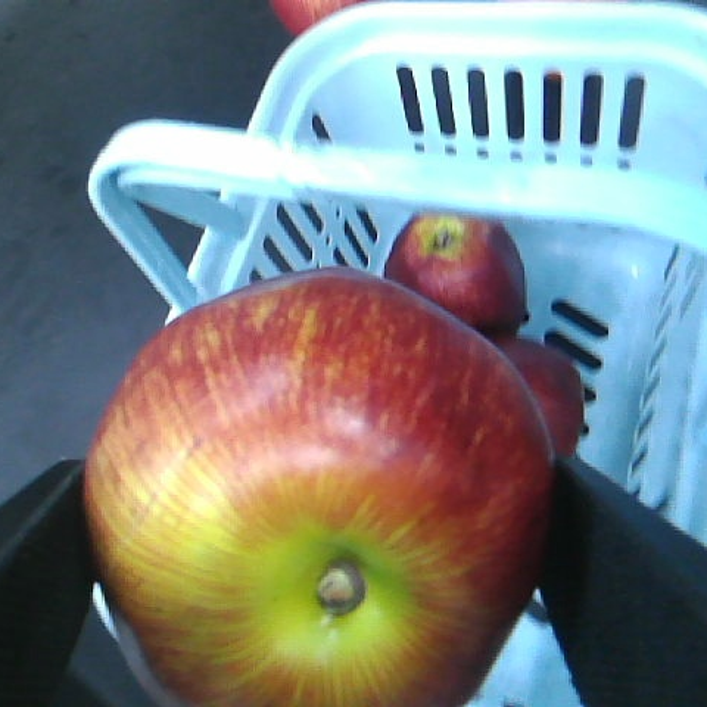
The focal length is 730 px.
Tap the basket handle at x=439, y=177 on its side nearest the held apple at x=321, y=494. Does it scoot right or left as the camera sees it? Right
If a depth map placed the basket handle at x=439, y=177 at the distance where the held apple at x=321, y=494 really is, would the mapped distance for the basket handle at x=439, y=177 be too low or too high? Too low
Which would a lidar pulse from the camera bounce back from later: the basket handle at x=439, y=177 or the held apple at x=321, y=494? The basket handle
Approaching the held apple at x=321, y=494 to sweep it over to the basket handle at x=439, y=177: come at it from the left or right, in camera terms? Left
